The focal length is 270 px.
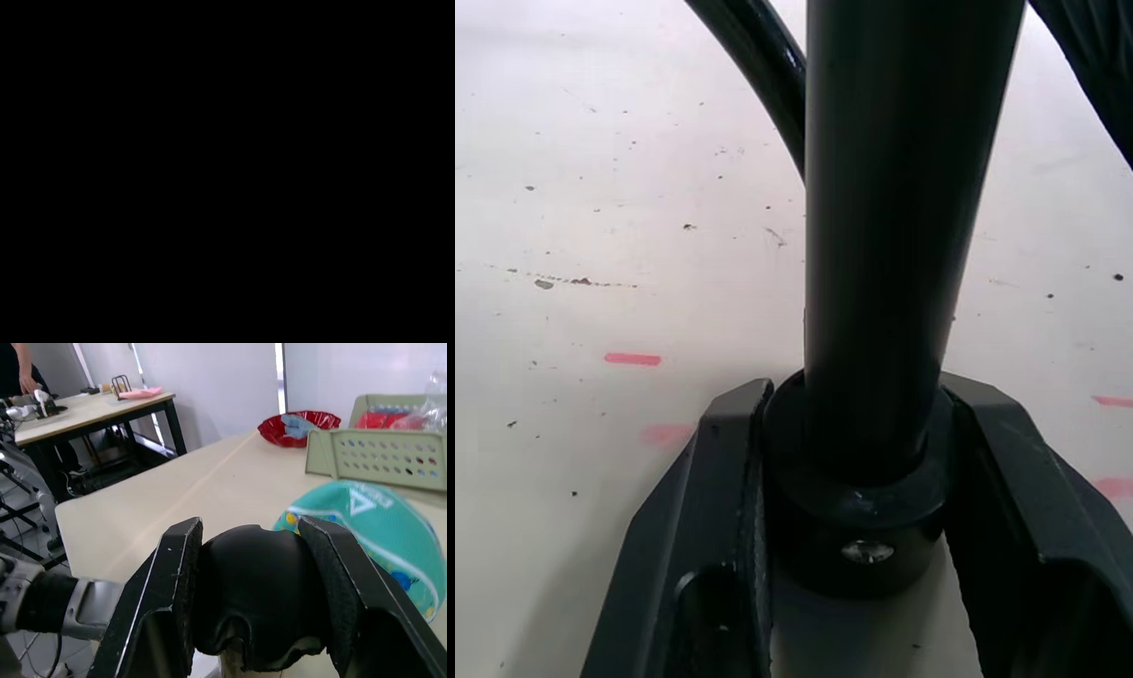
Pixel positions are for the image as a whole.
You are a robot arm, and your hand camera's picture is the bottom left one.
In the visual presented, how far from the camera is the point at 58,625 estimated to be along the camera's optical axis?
26.6cm

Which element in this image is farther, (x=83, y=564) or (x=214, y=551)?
(x=83, y=564)

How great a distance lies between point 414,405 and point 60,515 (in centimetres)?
82.4

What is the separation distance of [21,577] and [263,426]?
2.297ft

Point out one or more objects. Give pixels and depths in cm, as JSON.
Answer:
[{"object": "black T-handle", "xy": [247, 601], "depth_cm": 6.8}]

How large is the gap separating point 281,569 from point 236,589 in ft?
0.04

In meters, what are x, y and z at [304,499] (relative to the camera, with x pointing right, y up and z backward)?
(0.089, 0.010, -0.299)

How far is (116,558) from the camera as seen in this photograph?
492 millimetres

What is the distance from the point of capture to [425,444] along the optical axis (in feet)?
1.33

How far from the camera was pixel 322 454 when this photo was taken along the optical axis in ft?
1.74

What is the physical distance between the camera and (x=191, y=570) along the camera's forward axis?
0.239 ft

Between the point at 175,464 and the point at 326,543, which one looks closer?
the point at 326,543

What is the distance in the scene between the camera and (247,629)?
2.59 inches

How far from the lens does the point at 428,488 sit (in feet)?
1.44

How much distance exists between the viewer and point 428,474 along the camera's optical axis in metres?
0.42

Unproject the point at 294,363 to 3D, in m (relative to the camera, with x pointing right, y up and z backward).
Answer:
(0.239, 0.496, -0.926)

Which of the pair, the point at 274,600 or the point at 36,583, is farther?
the point at 36,583

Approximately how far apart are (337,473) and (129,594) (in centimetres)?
52.7
